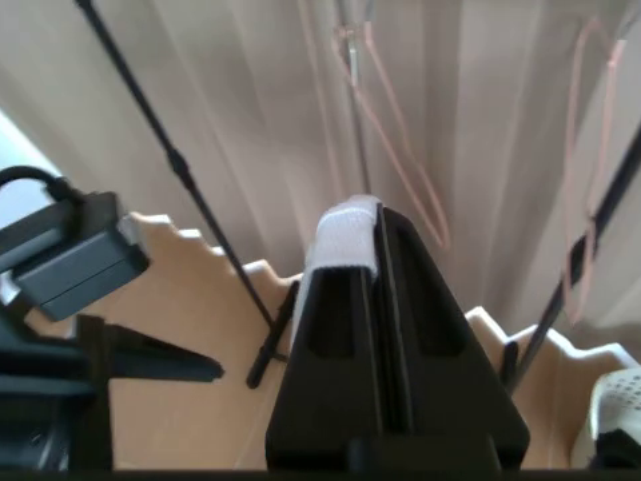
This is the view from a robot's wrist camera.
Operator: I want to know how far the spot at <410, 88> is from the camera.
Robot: around 79.9 cm
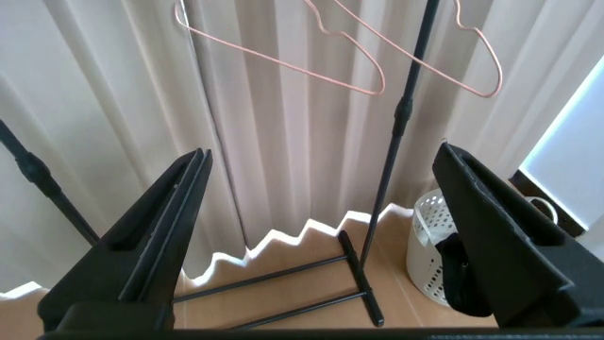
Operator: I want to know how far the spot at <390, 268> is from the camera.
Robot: around 129.1 cm
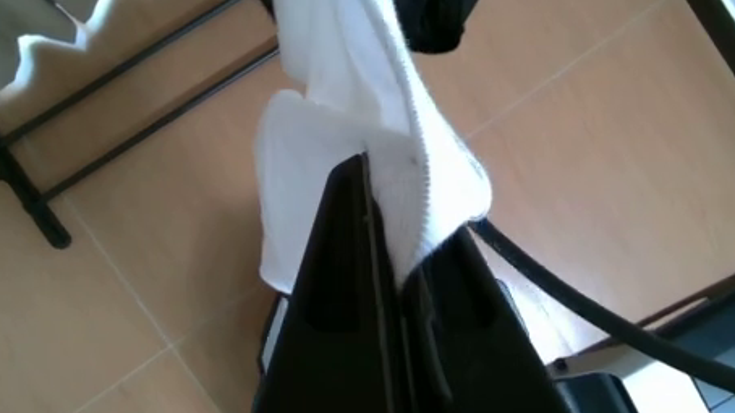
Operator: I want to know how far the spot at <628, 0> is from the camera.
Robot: around 145.9 cm
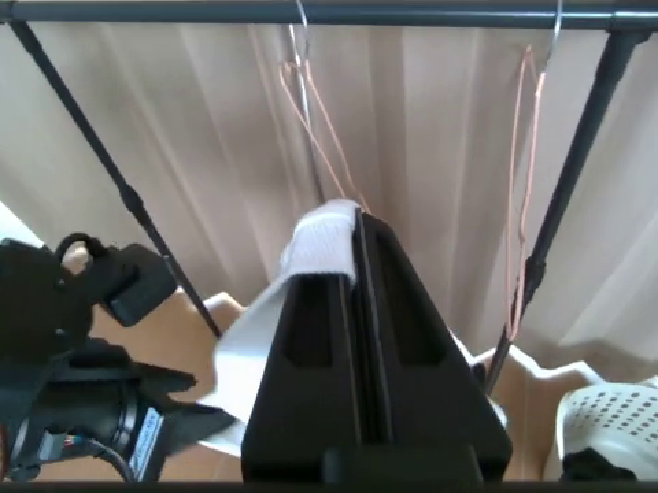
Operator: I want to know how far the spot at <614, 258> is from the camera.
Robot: around 93.3 cm
